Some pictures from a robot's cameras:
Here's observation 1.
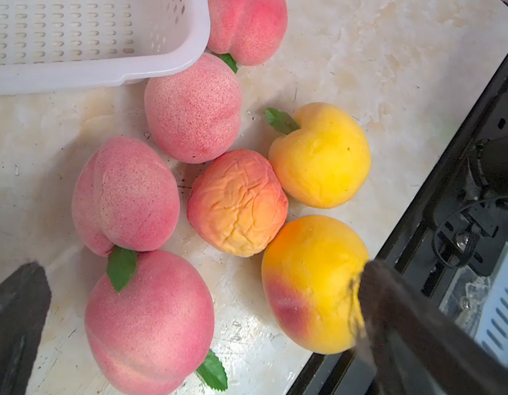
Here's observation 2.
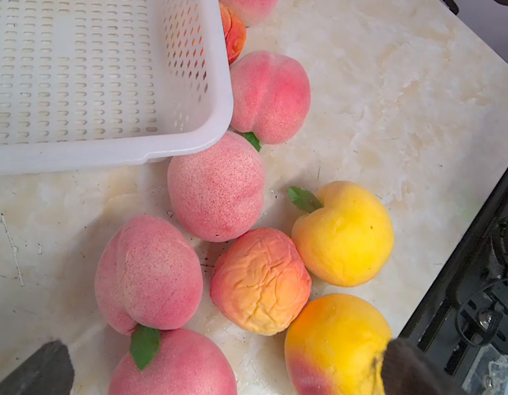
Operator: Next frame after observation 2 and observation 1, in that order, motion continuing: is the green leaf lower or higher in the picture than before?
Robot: Higher
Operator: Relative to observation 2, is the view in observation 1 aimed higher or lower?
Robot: Lower
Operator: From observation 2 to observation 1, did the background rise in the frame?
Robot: Yes
